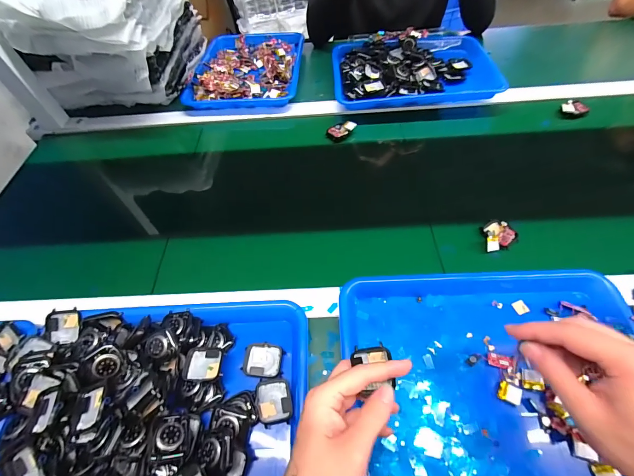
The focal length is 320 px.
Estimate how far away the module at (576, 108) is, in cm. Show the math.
Edge pixels: (560, 106), (589, 110)
Actual span: about 5.8 cm
Span in the image = sqrt((589 - 560)^2 + (110 - 106)^2) = 29 px
Depth = focal length * actual span / span in the image = 320 * 5.8 / 29 = 64.0 cm
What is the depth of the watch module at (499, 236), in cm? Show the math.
Edge pixels: (483, 235), (517, 235)
Actual span: about 5.0 cm
Span in the image = 517 - 483 = 34 px
Depth = focal length * actual span / span in the image = 320 * 5.0 / 34 = 47.1 cm
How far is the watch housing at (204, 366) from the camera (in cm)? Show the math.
Edge pixels: (184, 365), (220, 365)
Actual span: about 4.3 cm
Span in the image = 220 - 184 = 36 px
Depth = focal length * actual span / span in the image = 320 * 4.3 / 36 = 38.2 cm
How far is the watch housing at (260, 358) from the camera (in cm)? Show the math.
Edge pixels: (244, 359), (281, 359)
Actual span: about 4.6 cm
Span in the image = 281 - 244 = 37 px
Depth = focal length * actual span / span in the image = 320 * 4.6 / 37 = 39.8 cm
